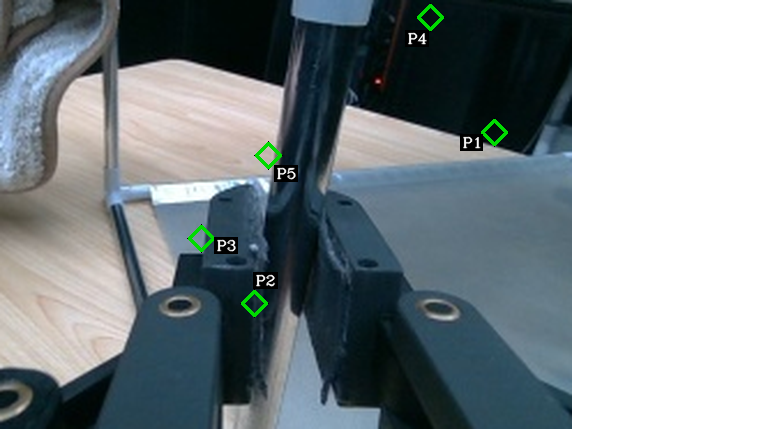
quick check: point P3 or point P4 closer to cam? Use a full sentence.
Looking at point P3 and point P4, what sits nearer the lens is point P3.
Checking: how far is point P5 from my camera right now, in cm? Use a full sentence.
In this image, the depth of point P5 is roughly 46.4 centimetres.
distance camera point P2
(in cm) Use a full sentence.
Looking through the camera, point P2 is about 7.9 centimetres away.
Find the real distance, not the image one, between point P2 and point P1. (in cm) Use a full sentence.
From point P2 to point P1 it is 190.0 centimetres.
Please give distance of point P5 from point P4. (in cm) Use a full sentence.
distance from point P5 to point P4 is roughly 154.0 centimetres
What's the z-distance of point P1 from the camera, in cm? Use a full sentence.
The camera is separated from point P1 by 181.1 centimetres.
